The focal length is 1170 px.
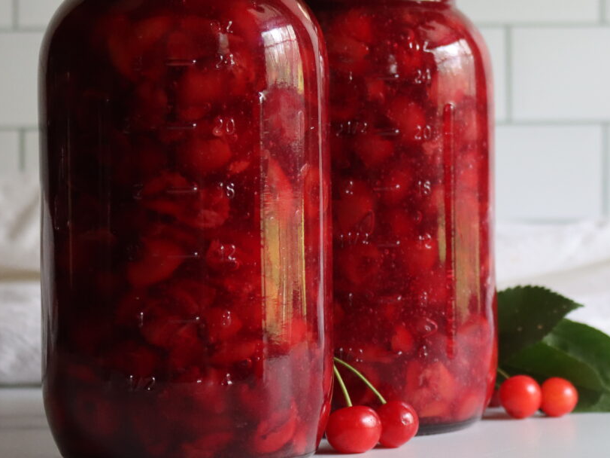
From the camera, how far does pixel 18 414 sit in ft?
2.67

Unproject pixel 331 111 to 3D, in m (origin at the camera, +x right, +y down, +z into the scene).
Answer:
(0.01, -0.07, 0.66)

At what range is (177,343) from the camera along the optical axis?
0.55 metres

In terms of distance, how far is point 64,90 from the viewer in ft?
1.86

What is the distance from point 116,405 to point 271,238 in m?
0.11

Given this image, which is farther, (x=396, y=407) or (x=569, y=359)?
(x=569, y=359)

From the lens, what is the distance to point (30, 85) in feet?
4.48

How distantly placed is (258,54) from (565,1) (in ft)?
2.90

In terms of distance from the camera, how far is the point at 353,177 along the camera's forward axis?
0.66m

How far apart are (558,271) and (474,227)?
0.37m

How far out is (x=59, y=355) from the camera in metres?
0.58

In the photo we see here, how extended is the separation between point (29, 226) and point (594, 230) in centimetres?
50

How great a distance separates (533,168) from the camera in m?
1.37

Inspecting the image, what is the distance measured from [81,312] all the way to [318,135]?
15 centimetres

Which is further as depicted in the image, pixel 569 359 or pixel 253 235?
pixel 569 359

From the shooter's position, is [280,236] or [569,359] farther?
[569,359]

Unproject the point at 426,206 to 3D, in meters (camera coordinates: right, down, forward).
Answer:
(0.07, -0.01, 0.68)

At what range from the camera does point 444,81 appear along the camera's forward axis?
26.5 inches

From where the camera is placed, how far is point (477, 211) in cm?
71

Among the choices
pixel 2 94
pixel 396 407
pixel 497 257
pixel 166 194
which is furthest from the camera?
pixel 2 94

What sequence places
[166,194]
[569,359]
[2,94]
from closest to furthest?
[166,194], [569,359], [2,94]

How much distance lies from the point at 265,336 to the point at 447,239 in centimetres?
16

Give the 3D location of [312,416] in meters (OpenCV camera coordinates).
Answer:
(0.00, 0.10, 0.60)
